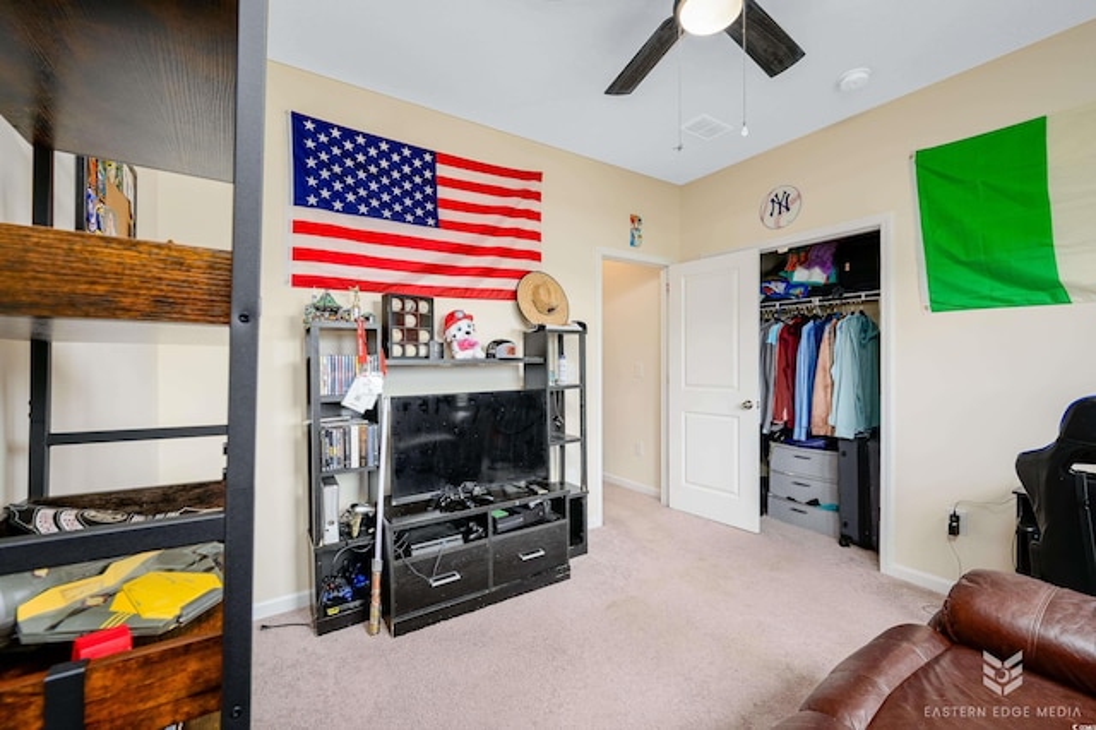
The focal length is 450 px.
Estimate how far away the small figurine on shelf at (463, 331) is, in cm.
268.6
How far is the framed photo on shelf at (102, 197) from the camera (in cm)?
142.2
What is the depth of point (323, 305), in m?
2.30
